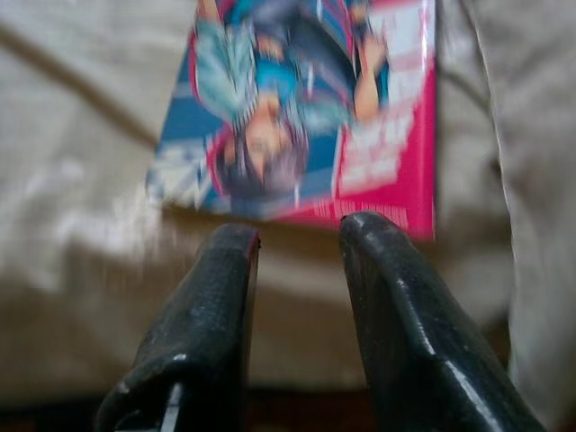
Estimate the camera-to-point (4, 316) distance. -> Approximately 194 mm.
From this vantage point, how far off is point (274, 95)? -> It's 205 mm away.
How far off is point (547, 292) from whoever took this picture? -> 154 mm or so.
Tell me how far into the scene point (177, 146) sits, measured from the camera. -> That's 203 mm.
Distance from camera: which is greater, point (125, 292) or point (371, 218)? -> Point (125, 292) lies farther out.
